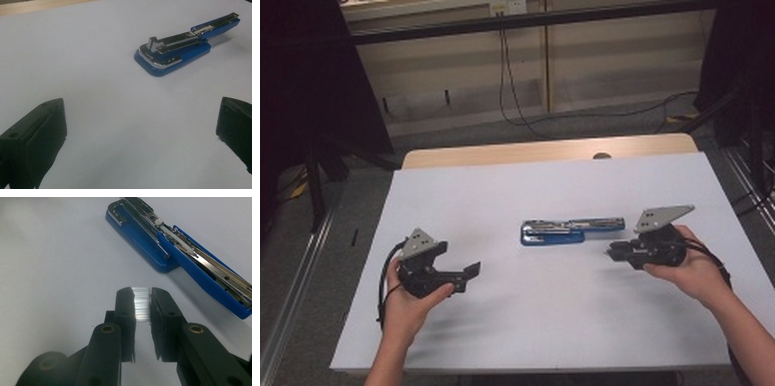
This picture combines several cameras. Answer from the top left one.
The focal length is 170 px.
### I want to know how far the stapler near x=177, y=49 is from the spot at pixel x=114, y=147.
It comes to 16.7 centimeters.

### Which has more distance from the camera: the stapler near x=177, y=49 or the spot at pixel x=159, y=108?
I think the stapler near x=177, y=49.

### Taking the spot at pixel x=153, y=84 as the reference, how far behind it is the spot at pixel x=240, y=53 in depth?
By about 7.9 centimeters.

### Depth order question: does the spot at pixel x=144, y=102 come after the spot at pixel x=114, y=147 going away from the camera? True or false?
True.

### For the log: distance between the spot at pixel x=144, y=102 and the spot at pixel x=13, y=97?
About 14.6 centimeters apart.

